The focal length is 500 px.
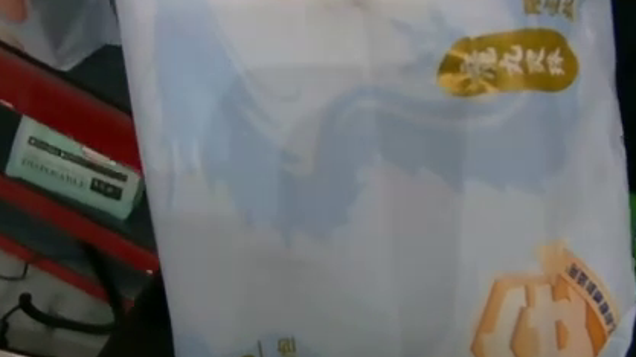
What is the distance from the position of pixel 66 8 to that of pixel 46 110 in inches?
3.82

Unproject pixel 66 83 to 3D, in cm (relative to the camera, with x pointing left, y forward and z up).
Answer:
(17.5, 35.4, 6.6)

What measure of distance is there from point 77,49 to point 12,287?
98.5 cm

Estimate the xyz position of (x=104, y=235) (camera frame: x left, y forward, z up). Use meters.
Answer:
(0.303, 0.716, -0.082)

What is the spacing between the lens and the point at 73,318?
1.107 m

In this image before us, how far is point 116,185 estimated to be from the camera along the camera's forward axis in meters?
0.697

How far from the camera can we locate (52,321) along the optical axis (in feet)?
3.611

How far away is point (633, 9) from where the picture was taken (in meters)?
0.413

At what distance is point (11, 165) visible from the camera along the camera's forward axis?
0.704 metres

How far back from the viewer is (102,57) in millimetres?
347

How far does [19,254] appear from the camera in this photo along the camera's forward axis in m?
1.092

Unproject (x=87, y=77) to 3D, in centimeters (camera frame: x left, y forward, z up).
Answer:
(15.9, 35.1, 7.0)

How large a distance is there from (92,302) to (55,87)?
891 mm

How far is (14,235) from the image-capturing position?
106.3 centimetres

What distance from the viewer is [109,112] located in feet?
1.156
